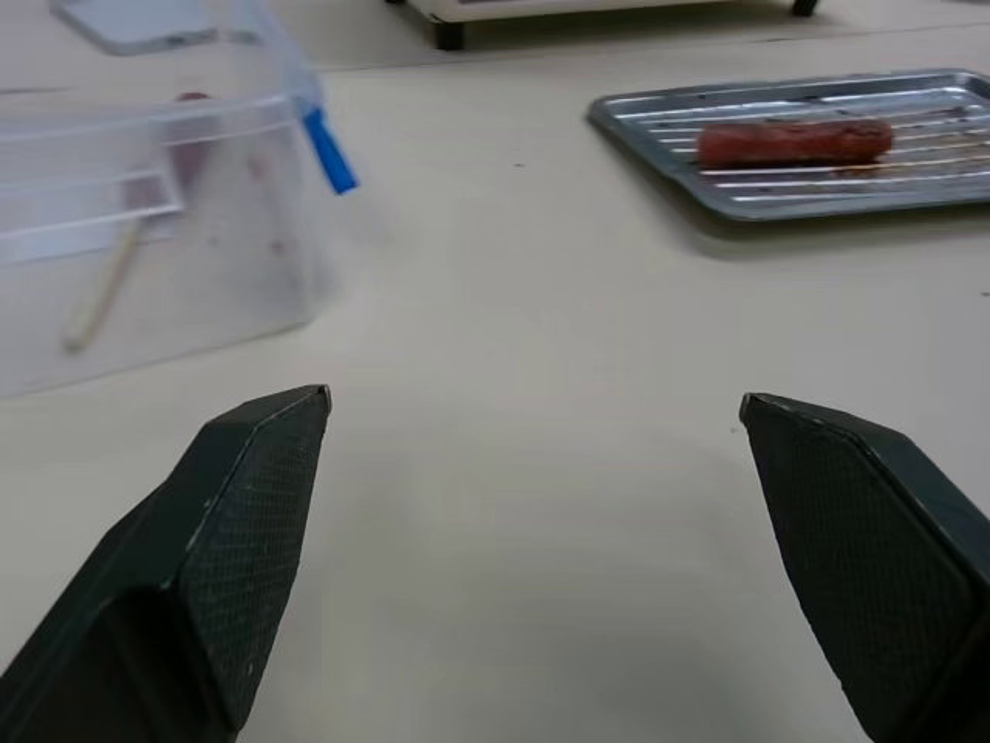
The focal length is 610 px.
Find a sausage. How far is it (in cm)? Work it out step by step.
Position in the image: (795, 143)
Opposite edges: (696, 146), (891, 141)
Size in the image = √((891 − 696)² + (146 − 141)²) = 195 px
Real size ≈ 8.2 cm
Distance = focal length × real size / size in the image = 610 × 8.2 / 195 = 25.7 cm
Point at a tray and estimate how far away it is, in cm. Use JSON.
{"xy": [650, 124], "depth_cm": 29.5}
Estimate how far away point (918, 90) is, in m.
0.318
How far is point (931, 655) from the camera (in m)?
0.059
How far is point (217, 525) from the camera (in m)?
0.062
